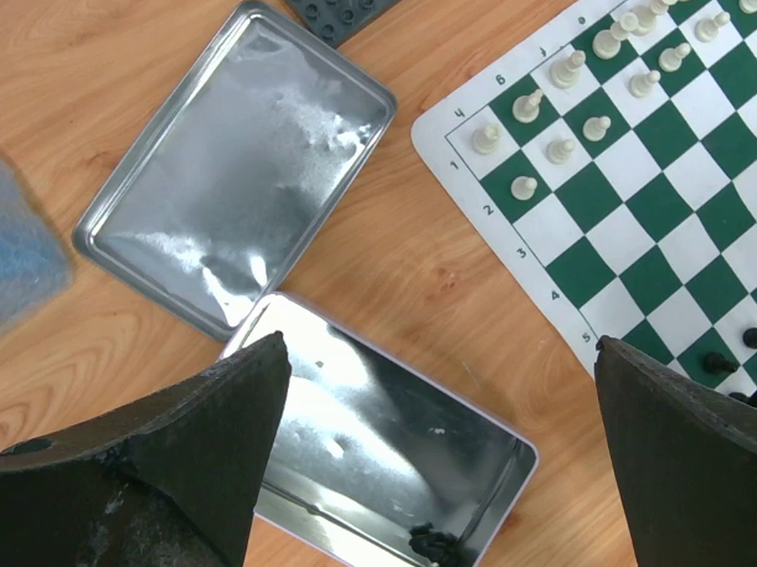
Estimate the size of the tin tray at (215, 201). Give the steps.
Actual size: about 19.4 cm
Edge pixels: (147, 296), (326, 46)
Size in the image = sqrt((326 - 147)^2 + (296 - 46)^2) = 307 px
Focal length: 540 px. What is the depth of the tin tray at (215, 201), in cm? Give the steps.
Distance from the camera = focal length * actual size / size in the image = 540 * 19.4 / 307 = 34.1 cm
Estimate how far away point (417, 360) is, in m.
0.36
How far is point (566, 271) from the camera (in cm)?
37.0
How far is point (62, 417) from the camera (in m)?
0.33
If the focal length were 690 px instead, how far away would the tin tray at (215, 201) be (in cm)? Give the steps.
Distance from the camera = focal length * actual size / size in the image = 690 * 19.4 / 307 = 43.6 cm
